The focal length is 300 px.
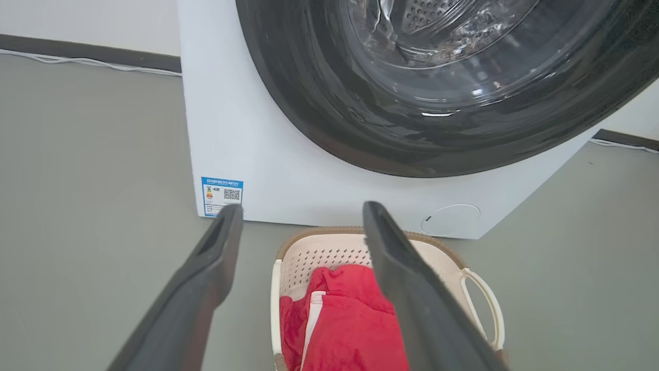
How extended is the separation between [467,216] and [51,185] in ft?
2.635

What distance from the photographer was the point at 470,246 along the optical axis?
68.1cm

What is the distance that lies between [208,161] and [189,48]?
0.571 feet

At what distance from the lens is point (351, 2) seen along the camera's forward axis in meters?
0.310

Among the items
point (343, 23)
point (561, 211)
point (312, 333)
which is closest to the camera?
point (343, 23)

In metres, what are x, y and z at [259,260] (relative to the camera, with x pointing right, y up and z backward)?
(-0.123, -0.132, -0.527)

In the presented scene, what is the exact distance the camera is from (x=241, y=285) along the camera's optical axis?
19.30 inches

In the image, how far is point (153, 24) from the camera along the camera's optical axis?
0.693m

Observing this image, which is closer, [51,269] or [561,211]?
[51,269]

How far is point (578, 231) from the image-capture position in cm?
78.3

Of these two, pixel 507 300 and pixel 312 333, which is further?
pixel 507 300

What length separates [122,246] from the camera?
489 mm

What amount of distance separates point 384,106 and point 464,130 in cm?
11.2

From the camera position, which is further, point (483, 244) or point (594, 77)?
point (483, 244)

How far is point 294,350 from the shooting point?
0.429 metres

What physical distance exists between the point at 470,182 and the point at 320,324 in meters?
0.333

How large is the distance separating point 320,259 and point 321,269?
0.015 meters

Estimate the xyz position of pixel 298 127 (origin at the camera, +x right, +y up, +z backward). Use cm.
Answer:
(-4.0, 7.4, -37.8)

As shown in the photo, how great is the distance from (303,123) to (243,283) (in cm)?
28.9

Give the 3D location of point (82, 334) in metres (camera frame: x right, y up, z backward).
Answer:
(-0.346, -0.210, -0.399)

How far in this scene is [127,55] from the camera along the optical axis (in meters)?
0.743

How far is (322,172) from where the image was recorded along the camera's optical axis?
0.478 meters

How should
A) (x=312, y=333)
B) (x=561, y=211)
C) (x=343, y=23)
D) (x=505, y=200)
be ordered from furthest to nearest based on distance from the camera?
1. (x=561, y=211)
2. (x=505, y=200)
3. (x=312, y=333)
4. (x=343, y=23)
